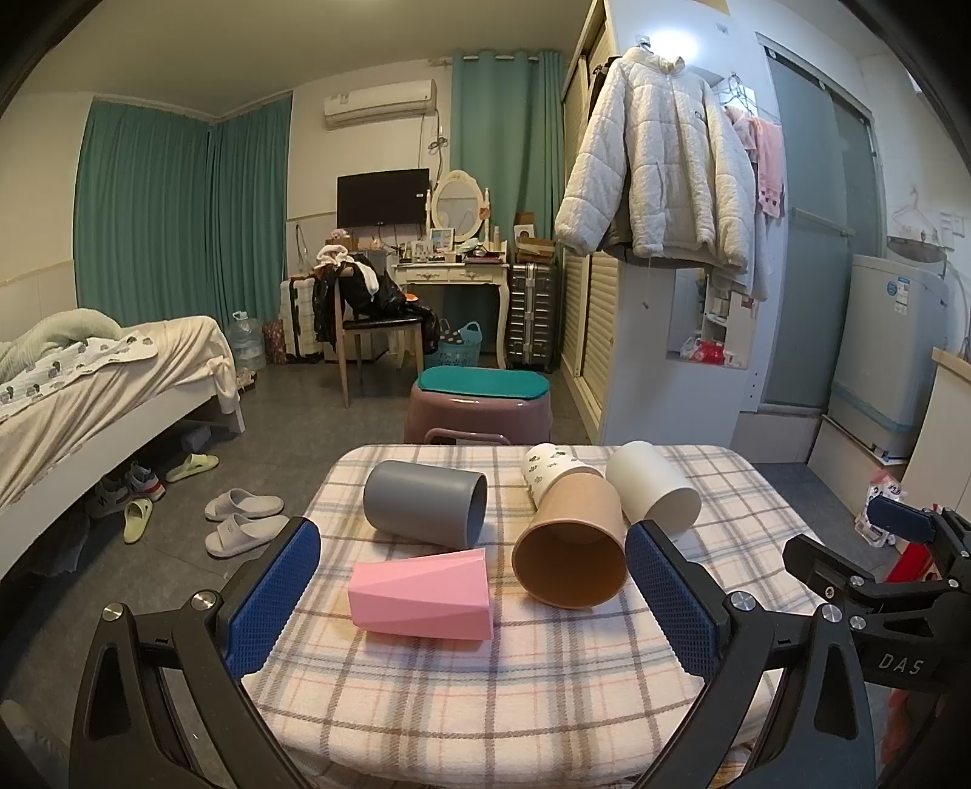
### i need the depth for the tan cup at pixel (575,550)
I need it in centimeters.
About 32.1 cm.

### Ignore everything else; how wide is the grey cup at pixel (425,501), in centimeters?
About 6.9 cm.

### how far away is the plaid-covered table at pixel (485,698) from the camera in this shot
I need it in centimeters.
About 19.4 cm.

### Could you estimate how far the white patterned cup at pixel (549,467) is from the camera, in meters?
About 0.355 m.

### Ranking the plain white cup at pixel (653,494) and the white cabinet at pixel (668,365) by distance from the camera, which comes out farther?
The white cabinet.

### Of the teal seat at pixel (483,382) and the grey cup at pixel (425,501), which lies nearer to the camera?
The grey cup.

